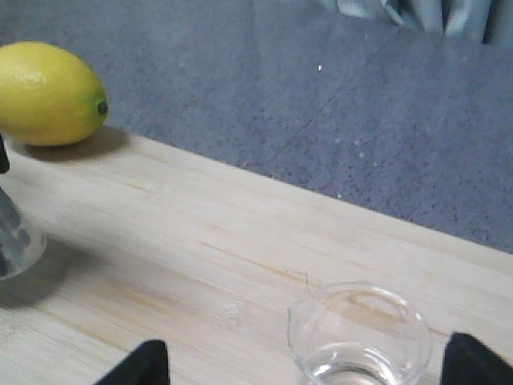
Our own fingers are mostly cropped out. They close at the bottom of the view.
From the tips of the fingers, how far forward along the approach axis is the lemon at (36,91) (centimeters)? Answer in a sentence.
In the pointing direction, the distance still to close between the jaws and the lemon at (36,91) is 23.3 centimeters.
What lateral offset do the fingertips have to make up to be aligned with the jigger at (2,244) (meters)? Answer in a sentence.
Centering the tool tip on the jigger at (2,244) calls for a sideways translation of 0.141 meters to the left.
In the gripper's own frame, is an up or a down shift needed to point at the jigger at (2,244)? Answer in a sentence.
For pointing at the jigger at (2,244), the required vertical shift in gripper coordinates is down.
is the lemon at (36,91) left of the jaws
yes
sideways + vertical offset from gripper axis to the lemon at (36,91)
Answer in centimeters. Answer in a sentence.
To center the lemon at (36,91) on the tool axis, the gripper moves 16.4 centimeters to the left and 3.7 centimeters up.
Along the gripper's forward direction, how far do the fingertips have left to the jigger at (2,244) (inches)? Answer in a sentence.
In the pointing direction, the distance still to close between the jaws and the jigger at (2,244) is 5.1 inches.
